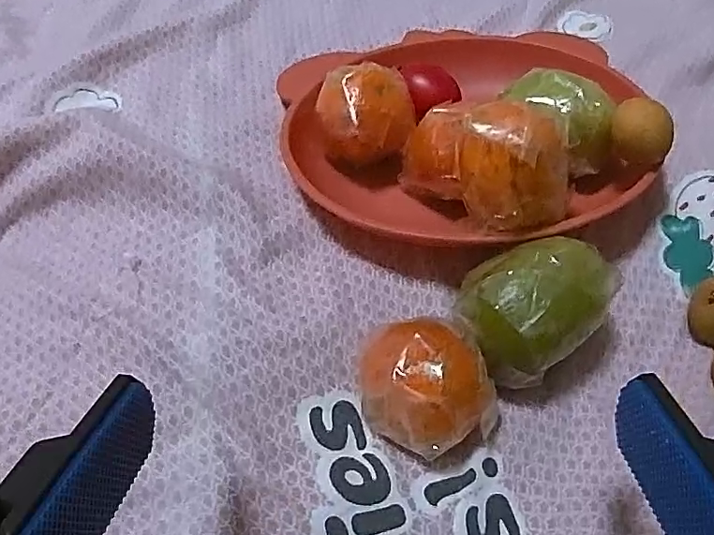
### Identify the one closer to the camera: the pink printed bedspread at (20, 188) or the red tomato at (431, 86).
pink printed bedspread

### Could a parallel gripper set to 80 mm close around the plastic-wrapped orange at (364, 108)? Yes or no?
yes

### From where this photo was taken, how far away is the plastic-wrapped orange at (364, 108) in mm? Digits only.
217

